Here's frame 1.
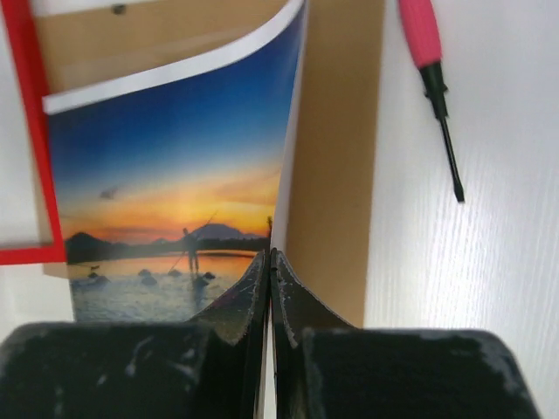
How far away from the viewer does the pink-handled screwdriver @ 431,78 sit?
about 24.9 cm
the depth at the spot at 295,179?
about 30.5 cm
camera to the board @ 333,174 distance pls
about 29.4 cm
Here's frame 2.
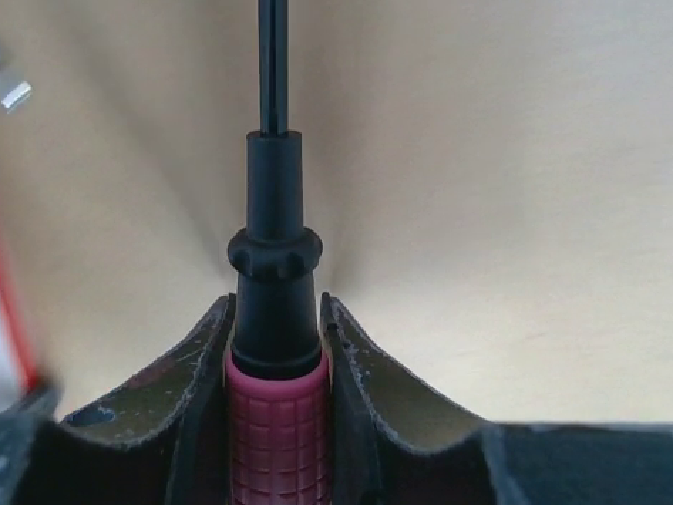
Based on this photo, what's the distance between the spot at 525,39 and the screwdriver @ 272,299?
about 7.1 cm
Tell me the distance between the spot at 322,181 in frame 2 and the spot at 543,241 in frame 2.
about 5.8 cm
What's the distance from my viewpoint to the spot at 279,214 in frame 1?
about 31.5 cm
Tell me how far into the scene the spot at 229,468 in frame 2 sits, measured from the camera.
about 10.7 cm
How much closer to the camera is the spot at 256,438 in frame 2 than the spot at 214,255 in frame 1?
24.1 cm
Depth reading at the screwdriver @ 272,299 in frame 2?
about 9.8 cm
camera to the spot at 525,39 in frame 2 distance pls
about 11.1 cm
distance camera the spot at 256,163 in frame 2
about 9.4 cm
